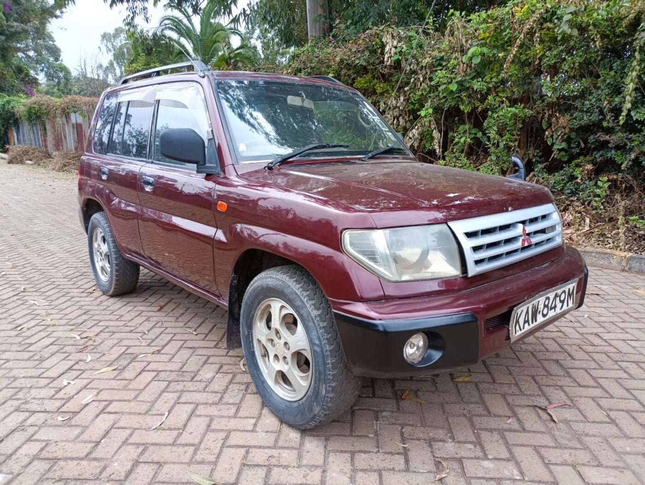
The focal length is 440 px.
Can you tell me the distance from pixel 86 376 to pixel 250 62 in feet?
44.7

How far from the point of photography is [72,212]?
9.49m

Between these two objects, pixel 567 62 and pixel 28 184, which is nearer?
pixel 567 62

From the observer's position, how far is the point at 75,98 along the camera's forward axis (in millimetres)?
17781

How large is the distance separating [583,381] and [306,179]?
2.20 m

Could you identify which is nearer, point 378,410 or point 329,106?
point 378,410

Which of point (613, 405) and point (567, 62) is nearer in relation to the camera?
point (613, 405)

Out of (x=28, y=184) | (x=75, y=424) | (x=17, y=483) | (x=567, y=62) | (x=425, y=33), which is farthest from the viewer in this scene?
(x=28, y=184)

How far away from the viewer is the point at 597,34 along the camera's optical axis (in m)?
5.25

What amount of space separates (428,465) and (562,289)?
116cm

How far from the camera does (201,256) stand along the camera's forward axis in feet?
9.44

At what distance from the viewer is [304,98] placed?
10.6 ft

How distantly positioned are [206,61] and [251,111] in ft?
49.6

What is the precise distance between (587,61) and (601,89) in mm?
411

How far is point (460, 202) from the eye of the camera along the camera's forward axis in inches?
83.0

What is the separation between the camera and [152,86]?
3.57 meters

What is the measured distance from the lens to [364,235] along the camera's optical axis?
194cm

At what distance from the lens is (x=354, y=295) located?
1.92m

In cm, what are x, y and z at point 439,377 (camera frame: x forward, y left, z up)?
(293, -77, -89)

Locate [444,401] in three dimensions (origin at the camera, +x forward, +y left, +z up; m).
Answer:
(2.66, -0.73, -0.95)

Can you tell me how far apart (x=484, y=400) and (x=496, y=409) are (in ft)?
0.33

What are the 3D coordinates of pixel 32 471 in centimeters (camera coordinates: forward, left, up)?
(213, 139, -110)

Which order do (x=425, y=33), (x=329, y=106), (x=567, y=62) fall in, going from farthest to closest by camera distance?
(x=425, y=33)
(x=567, y=62)
(x=329, y=106)
